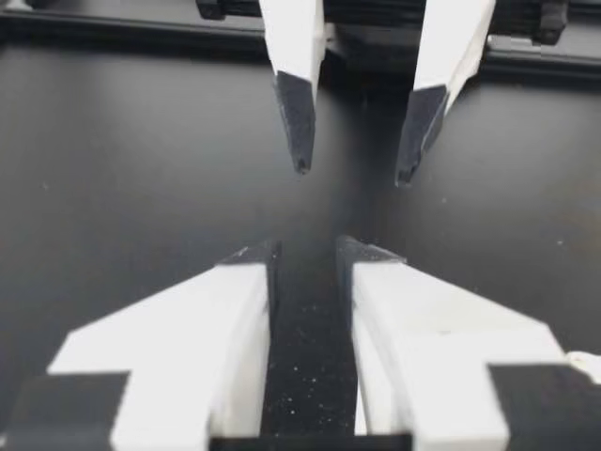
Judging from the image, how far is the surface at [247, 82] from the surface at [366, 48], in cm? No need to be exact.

12 centimetres

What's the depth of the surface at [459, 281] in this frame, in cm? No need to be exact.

39 centimetres

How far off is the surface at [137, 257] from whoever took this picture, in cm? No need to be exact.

40 centimetres

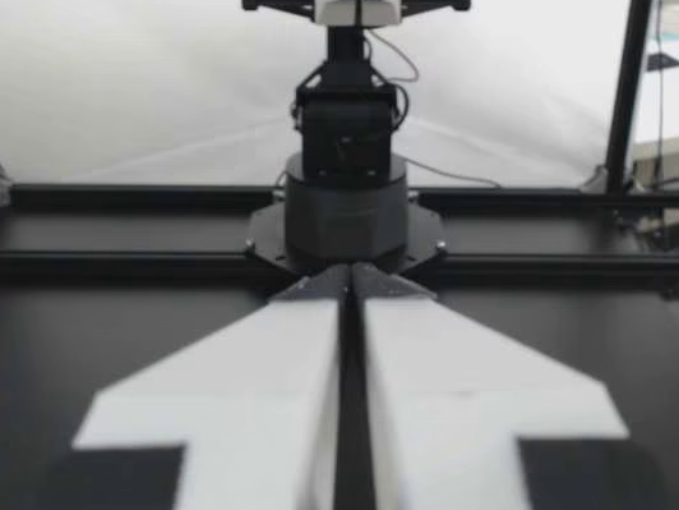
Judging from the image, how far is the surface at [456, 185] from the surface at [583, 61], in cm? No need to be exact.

21 centimetres

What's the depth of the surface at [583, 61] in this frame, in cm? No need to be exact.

93 centimetres

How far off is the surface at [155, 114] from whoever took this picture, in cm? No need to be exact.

100 centimetres

